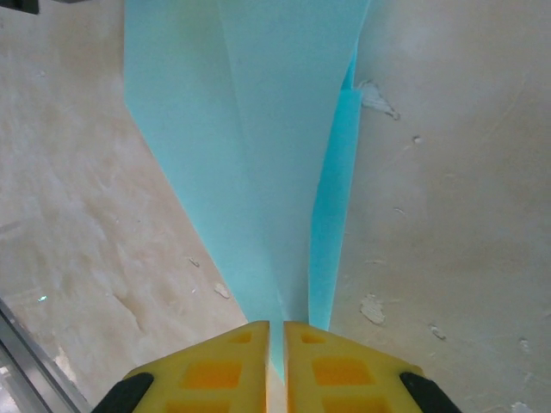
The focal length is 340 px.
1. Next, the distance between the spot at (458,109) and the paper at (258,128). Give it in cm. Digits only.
5.3
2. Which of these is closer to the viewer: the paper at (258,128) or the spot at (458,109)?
spot at (458,109)
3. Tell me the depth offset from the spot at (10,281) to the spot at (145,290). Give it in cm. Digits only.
-9.6
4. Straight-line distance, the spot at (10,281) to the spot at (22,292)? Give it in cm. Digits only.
2.0
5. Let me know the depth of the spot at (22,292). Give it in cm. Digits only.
23.5
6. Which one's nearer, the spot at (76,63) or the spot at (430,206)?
spot at (430,206)
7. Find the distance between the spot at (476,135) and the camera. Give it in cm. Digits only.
7.2
